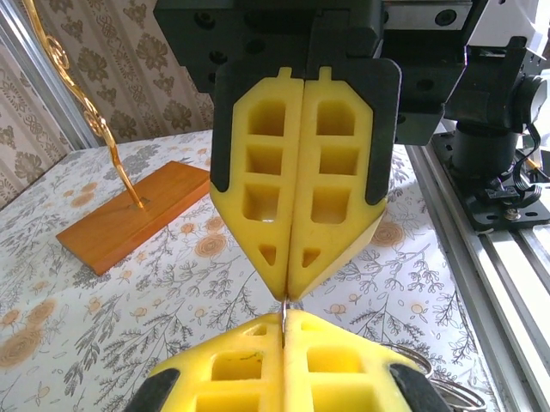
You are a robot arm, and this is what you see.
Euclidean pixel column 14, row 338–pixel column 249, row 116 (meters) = 0.41
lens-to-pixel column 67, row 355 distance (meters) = 0.32
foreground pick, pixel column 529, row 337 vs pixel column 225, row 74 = pixel column 225, row 74
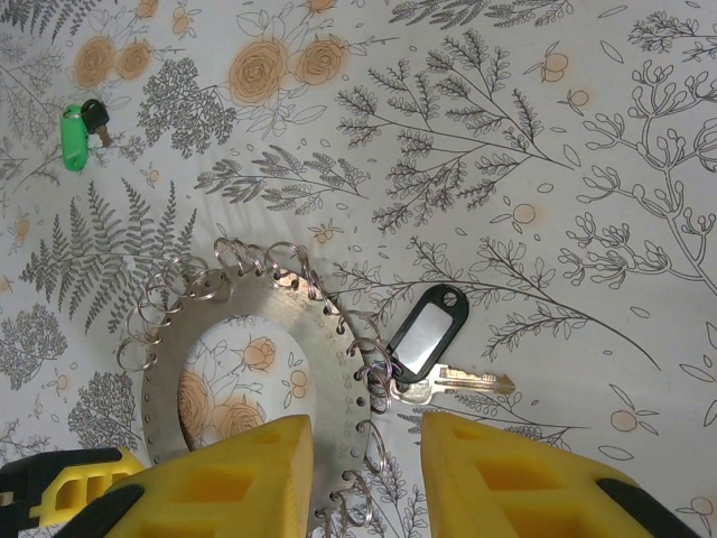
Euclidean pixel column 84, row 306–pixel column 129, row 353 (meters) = 0.05
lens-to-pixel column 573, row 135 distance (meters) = 0.19
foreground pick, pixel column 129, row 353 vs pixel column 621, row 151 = pixel column 621, row 151
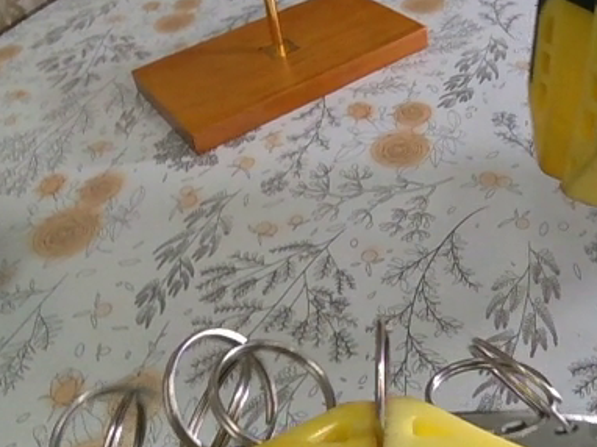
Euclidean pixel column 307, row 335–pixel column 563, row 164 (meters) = 0.16
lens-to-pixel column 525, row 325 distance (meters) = 0.29
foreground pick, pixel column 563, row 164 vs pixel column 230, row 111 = pixel column 563, row 164
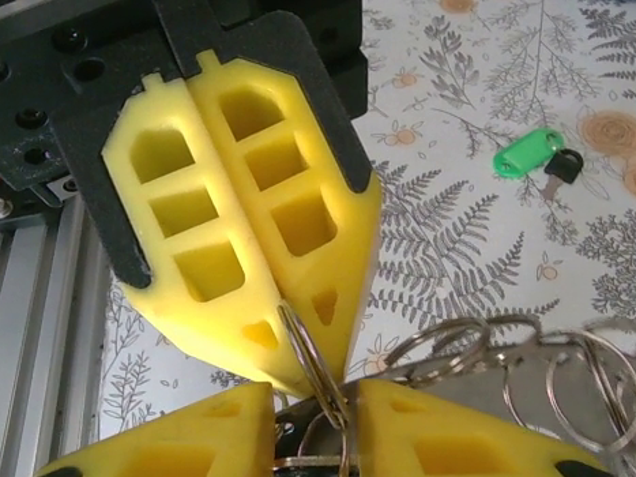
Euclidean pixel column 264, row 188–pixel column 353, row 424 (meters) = 0.05
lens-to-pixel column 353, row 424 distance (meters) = 0.09
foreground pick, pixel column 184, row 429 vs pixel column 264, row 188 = pixel column 184, row 429
